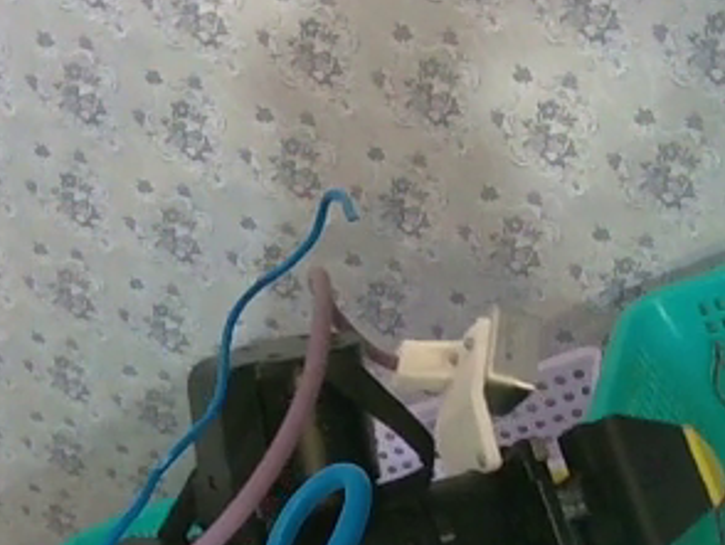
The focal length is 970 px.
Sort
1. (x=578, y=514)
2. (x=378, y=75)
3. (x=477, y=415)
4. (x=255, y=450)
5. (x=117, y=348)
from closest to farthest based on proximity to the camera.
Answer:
(x=255, y=450), (x=578, y=514), (x=477, y=415), (x=378, y=75), (x=117, y=348)

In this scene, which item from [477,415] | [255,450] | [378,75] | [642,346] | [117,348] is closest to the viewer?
[255,450]

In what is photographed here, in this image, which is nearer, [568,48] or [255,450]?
[255,450]

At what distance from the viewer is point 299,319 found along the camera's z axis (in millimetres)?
787

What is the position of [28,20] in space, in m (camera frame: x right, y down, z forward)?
(-0.248, -0.186, 0.720)

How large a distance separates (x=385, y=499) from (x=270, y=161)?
40.2 cm

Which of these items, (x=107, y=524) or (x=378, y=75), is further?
(x=107, y=524)

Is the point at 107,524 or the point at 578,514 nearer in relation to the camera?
the point at 578,514

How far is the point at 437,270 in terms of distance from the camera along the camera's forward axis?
75.1 centimetres

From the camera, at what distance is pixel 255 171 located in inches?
29.15

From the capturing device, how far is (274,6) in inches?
27.13

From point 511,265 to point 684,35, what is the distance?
194 millimetres

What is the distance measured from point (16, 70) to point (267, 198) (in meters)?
0.215

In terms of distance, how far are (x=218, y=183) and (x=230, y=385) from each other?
0.421 m

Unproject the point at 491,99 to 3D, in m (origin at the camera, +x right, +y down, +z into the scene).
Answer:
(0.088, -0.118, 0.693)

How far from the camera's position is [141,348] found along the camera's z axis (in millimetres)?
823

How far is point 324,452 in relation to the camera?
350 mm

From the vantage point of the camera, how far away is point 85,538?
84.2 centimetres

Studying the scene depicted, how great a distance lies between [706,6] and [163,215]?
1.354ft

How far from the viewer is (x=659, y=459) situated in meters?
0.390

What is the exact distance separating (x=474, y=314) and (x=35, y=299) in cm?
37.4

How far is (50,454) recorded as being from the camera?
2.917 ft

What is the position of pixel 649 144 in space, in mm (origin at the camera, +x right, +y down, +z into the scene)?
(195, -86, 689)
